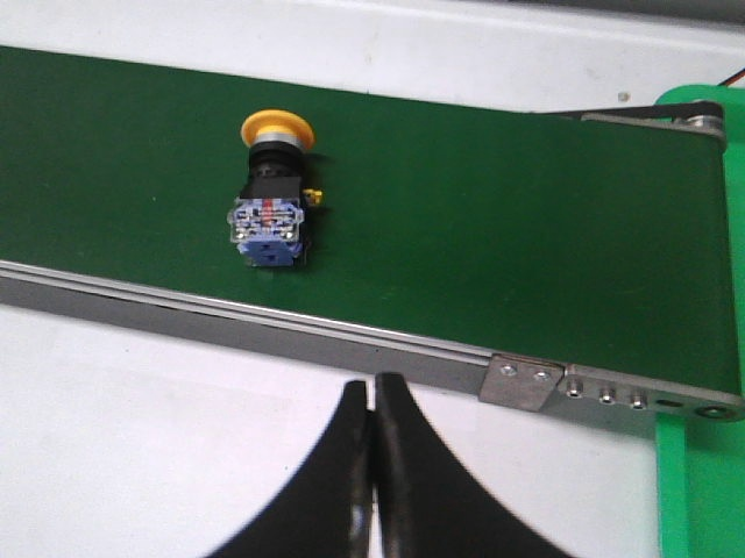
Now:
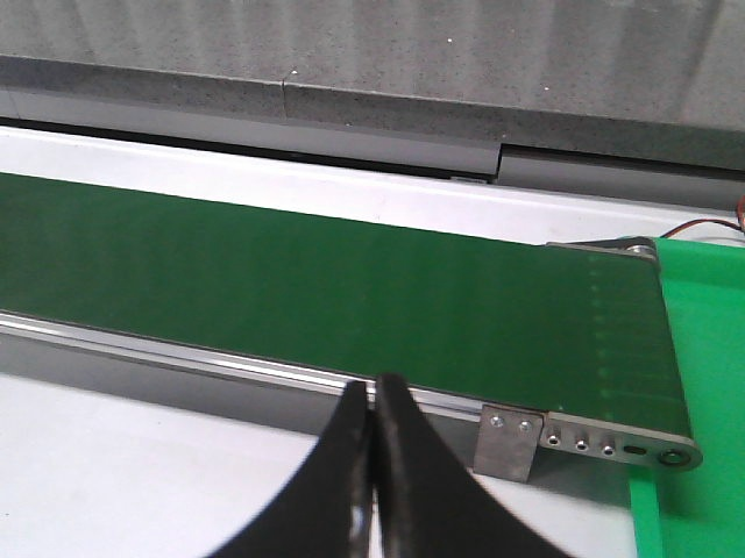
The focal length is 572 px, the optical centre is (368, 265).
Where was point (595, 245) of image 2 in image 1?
[647, 116]
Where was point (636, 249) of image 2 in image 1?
[698, 121]
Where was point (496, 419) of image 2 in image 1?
[508, 368]
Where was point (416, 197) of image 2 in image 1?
[417, 27]
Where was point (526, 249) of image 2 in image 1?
[560, 127]
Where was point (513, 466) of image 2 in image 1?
[524, 401]
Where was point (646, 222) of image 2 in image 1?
[709, 55]
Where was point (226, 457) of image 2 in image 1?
[205, 389]
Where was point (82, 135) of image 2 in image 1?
out of view
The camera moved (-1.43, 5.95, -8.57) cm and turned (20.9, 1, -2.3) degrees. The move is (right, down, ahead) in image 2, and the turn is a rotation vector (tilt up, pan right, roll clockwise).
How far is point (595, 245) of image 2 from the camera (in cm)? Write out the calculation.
Match in image 1: (647, 116)
Lens distortion: small
Corrected for the turn = (647, 116) rotated by (-20.9, -1, 2.3) degrees = (630, 339)
Disparity in y = 339 − 245 = 94 px
Pixels from centre = 339 − 265 = 74 px
Depth = (focal length × move down − pixels from centre × move ahead) ÷ disparity = (572 × 5.95 − 74 × (-8.57)) ÷ 94 = (3403.4 − (-634.18)) ÷ 94 = 4037.58 ÷ 94 = 43.0 cm
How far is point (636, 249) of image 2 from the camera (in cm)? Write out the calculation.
Match in image 1: (698, 121)
Lens distortion: small
Corrected for the turn = (698, 121) rotated by (-20.9, -1, 2.3) degrees = (680, 346)
Disparity in y = 346 − 249 = 97 px
Pixels from centre = 346 − 265 = 81 px
Depth = (focal length × move down − pixels from centre × move ahead) ÷ disparity = (572 × 5.95 − 81 × (-8.57)) ÷ 97 = (3403.4 − (-694.17)) ÷ 97 = 4097.57 ÷ 97 = 42.2 cm
